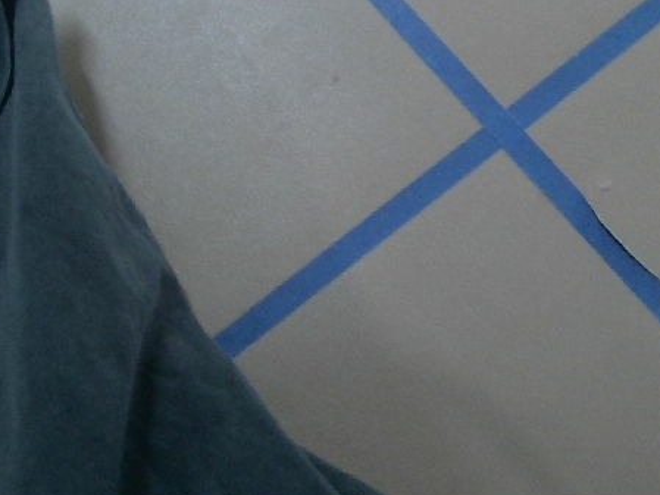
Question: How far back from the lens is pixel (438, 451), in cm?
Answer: 21.3 cm.

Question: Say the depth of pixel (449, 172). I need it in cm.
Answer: 23.5 cm.

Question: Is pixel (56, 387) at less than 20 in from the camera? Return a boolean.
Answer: True

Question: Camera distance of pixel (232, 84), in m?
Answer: 0.246 m.

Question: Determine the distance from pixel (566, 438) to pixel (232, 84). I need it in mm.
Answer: 164 mm.

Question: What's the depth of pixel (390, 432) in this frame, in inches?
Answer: 8.5 in.

